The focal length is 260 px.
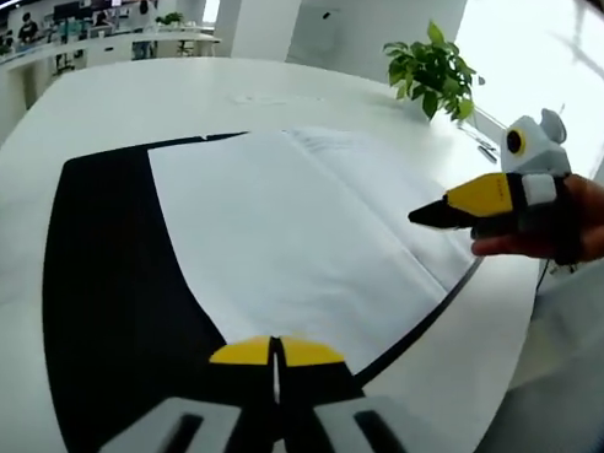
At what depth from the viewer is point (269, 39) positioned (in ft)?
7.62

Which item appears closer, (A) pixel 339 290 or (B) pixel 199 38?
(A) pixel 339 290

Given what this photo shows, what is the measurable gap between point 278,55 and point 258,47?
0.30 meters

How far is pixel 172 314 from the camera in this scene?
13.7 cm

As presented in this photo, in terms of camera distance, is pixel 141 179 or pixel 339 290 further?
pixel 141 179

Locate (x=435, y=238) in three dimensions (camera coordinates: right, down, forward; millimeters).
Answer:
(146, 14, 256)

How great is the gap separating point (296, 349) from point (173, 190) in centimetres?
18.5

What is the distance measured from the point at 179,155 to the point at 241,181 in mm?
84

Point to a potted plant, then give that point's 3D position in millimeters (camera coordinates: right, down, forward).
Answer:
[433, 70], at (480, -533, 700)

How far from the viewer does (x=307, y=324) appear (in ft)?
0.52

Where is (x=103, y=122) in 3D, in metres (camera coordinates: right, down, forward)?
(-0.297, -0.158, 0.283)

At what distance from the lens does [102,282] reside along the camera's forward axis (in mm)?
133

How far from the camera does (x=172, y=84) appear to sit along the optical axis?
46.4 centimetres

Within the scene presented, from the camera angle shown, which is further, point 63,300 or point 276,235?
point 276,235

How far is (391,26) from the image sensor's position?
204.0cm

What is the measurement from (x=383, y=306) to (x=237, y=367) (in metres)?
0.13

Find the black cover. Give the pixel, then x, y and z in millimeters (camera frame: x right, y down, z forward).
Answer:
(113, 290), at (-122, 44, 133)

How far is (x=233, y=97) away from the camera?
45.3 centimetres

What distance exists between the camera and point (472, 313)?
0.20 m
